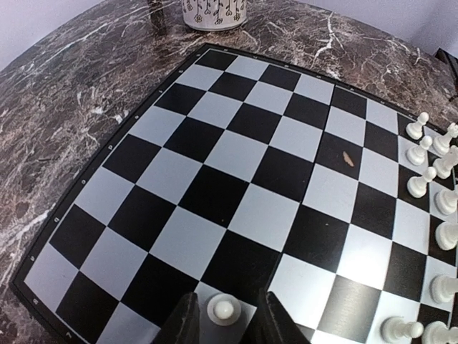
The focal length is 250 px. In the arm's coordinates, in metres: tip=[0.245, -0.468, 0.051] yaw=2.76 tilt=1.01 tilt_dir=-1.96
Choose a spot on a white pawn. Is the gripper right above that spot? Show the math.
White pawn: at (417, 184)
Where the gripper would land: (228, 305)
Offset right in the picture ≈ 0.131 m
Offset up in the picture ≈ 0.059 m
Picture right, in the arm's axes = (cos(yaw), sin(yaw)) = (cos(2.76), sin(2.76)) = (-0.928, 0.372)
Picture up, in the arm's axes = (-sin(yaw), cos(yaw)) = (-0.372, -0.928)
Move = offset right × picture right + offset up × picture up = 0.131 × (-0.928, 0.372) + 0.059 × (-0.372, -0.928) = (-0.144, -0.006) m
New position = tip + move = (0.245, -0.468) + (-0.144, -0.006) = (0.101, -0.474) m
Distance to move = √((-0.144)² + (-0.006)²) = 0.144 m
Lined up (within 0.02 m)? 0.144 ≥ 0.02, so no
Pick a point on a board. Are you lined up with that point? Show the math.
Board: at (258, 173)
Where the gripper would land: (228, 305)
Offset right in the picture ≈ 0.019 m
Offset up in the picture ≈ 0.076 m
Picture right, in the arm's axes = (cos(yaw), sin(yaw)) = (cos(2.76), sin(2.76)) = (-0.928, 0.372)
Picture up, in the arm's axes = (-sin(yaw), cos(yaw)) = (-0.372, -0.928)
Move = offset right × picture right + offset up × picture up = 0.019 × (-0.928, 0.372) + 0.076 × (-0.372, -0.928) = (-0.046, -0.063) m
New position = tip + move = (0.245, -0.468) + (-0.046, -0.063) = (0.199, -0.531) m
Distance to move = √((-0.046)² + (-0.063)²) = 0.078 m
Lined up (within 0.02 m)? 0.078 ≥ 0.02, so no
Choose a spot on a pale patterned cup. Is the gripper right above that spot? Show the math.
Pale patterned cup: at (204, 14)
Where the gripper would land: (228, 305)
Offset right in the picture ≈ -0.023 m
Offset up in the picture ≈ 0.297 m
Picture right, in the arm's axes = (cos(yaw), sin(yaw)) = (cos(2.76), sin(2.76)) = (-0.928, 0.372)
Picture up, in the arm's axes = (-sin(yaw), cos(yaw)) = (-0.372, -0.928)
Move = offset right × picture right + offset up × picture up = -0.023 × (-0.928, 0.372) + 0.297 × (-0.372, -0.928) = (-0.089, -0.284) m
New position = tip + move = (0.245, -0.468) + (-0.089, -0.284) = (0.156, -0.752) m
Distance to move = √((-0.089)² + (-0.284)²) = 0.298 m
Lined up (within 0.02 m)? 0.298 ≥ 0.02, so no
